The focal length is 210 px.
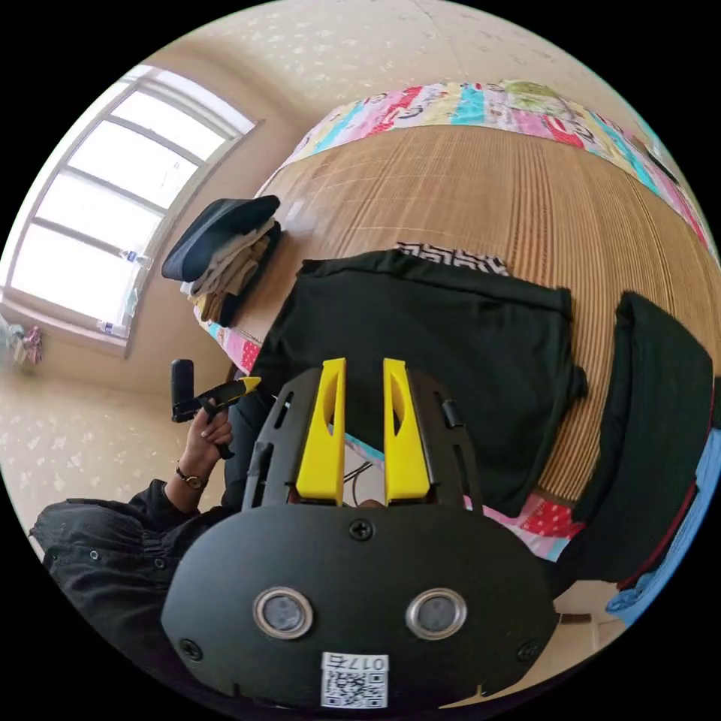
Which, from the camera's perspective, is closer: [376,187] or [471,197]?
[471,197]

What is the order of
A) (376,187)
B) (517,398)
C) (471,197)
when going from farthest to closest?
(376,187) > (471,197) > (517,398)

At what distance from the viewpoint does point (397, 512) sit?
4.8 centimetres

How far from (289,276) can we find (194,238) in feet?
1.126

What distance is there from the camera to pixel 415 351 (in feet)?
1.088

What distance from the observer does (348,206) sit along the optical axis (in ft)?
1.709

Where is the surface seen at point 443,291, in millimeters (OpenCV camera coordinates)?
(141, -130, 328)

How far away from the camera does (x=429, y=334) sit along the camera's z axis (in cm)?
32.8

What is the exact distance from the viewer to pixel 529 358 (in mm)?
249

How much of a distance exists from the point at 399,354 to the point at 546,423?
0.250 meters

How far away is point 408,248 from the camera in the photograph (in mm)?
396

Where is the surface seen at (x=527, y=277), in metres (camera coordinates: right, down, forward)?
(0.305, -0.166, 0.291)

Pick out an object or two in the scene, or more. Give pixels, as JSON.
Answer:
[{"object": "window", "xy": [113, 194]}]

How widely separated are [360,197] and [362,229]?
0.516 feet

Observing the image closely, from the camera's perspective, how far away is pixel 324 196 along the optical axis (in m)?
0.598

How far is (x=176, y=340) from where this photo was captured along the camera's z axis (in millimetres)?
1343

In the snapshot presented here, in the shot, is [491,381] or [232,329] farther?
[232,329]

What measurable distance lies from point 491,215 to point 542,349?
31.5 centimetres
